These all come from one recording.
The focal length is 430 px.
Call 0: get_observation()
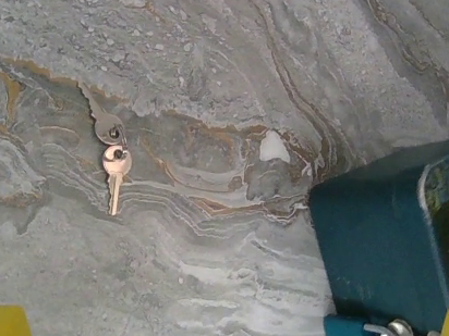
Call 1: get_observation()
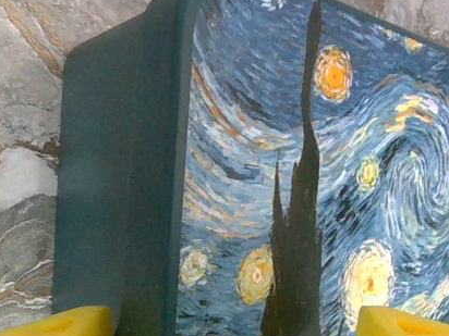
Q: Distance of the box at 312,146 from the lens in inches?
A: It's about 3.7 inches away.
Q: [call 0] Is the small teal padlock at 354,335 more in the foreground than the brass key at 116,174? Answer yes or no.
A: No.
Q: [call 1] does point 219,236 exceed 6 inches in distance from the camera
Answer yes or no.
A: No.
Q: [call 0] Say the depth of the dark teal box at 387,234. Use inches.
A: The depth is 7.9 inches.
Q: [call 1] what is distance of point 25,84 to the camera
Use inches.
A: Depth: 5.0 inches.
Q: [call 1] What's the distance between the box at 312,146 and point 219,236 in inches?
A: It's about 1.2 inches.
